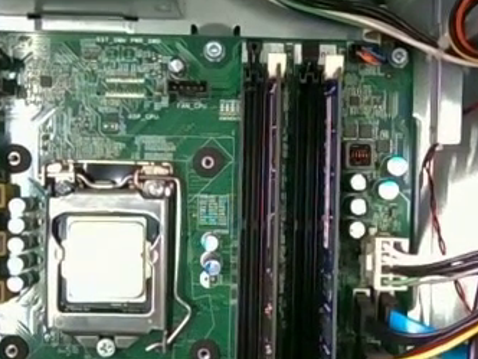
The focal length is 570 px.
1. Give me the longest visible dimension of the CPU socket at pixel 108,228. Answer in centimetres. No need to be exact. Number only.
7
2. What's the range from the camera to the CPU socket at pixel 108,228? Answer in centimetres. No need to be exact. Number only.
22
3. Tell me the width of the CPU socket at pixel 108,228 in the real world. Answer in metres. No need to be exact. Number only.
0.05
